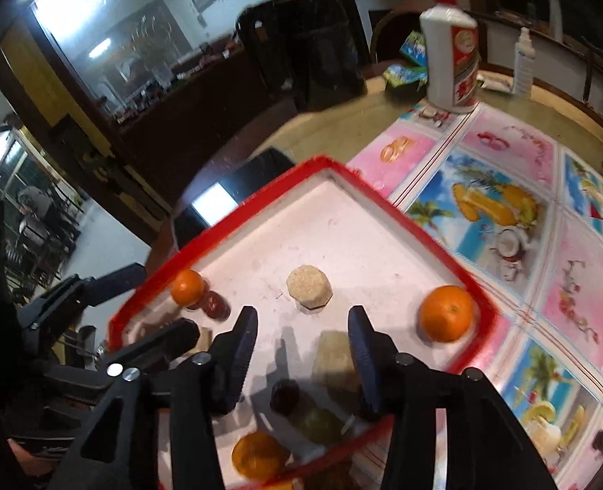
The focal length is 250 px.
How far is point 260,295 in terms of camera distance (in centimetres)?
19.3

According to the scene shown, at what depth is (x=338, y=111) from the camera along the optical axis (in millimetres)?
354

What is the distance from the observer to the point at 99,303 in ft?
0.425

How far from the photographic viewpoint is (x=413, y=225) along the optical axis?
156 mm

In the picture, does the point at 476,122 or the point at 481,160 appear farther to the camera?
the point at 476,122

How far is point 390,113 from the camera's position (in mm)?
288

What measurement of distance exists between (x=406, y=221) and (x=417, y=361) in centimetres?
11.1

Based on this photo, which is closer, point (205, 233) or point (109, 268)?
point (205, 233)

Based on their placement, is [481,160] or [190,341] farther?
[481,160]

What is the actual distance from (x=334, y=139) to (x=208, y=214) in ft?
0.599

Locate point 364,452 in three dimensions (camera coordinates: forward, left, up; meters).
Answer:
(0.112, -0.041, -0.134)

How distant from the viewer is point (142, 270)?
0.521 feet

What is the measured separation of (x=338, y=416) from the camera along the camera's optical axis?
128 millimetres

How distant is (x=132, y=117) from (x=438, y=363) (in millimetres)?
1261

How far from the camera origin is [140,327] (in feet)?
0.709

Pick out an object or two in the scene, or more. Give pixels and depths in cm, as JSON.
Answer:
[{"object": "red-rimmed white tray", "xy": [382, 204], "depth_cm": 17.8}, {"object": "beige octagonal block", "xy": [309, 288], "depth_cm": 15.3}, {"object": "fruit-printed mat", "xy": [503, 212], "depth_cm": 16.6}, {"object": "green fruit", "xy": [320, 423], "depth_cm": 11.7}, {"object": "orange", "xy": [446, 314], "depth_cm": 11.9}, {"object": "plum", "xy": [285, 395], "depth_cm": 13.4}]

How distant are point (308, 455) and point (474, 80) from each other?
43.1cm

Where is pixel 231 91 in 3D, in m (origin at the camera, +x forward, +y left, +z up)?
(0.940, 0.323, 0.716)
